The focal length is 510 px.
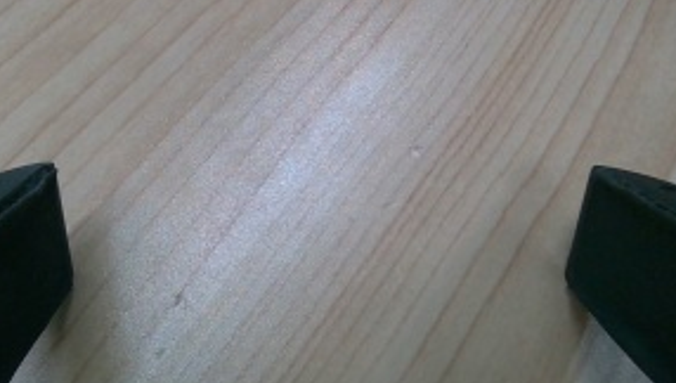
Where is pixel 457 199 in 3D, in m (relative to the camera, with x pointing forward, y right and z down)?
(0.108, 0.024, 0.002)

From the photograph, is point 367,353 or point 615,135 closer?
point 367,353

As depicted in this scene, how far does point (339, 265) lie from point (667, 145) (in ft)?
0.258

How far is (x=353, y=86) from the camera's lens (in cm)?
11.5

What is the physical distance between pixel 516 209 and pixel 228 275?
0.060 metres

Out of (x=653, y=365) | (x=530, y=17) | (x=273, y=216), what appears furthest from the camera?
(x=530, y=17)

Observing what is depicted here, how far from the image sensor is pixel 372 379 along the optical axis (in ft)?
0.304

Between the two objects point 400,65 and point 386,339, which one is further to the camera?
point 400,65

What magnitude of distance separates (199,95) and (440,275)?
0.063 metres

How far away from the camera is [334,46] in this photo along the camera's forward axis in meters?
0.119

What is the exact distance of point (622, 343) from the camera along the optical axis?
0.269ft

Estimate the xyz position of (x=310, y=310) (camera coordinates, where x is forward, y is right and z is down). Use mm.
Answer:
(96, -5, 22)

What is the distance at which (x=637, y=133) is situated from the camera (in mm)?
120

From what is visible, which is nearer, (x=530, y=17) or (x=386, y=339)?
(x=386, y=339)

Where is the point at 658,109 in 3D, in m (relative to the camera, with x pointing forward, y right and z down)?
(0.123, 0.072, -0.018)

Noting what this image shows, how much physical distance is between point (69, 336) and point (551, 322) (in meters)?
0.090

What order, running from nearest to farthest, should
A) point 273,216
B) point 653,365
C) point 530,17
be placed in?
point 653,365
point 273,216
point 530,17

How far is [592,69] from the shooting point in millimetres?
125

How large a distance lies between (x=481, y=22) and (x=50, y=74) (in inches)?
3.94

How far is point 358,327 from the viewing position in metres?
0.096

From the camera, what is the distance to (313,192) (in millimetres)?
105

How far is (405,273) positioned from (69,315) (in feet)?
0.208

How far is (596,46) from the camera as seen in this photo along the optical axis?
5.03 inches
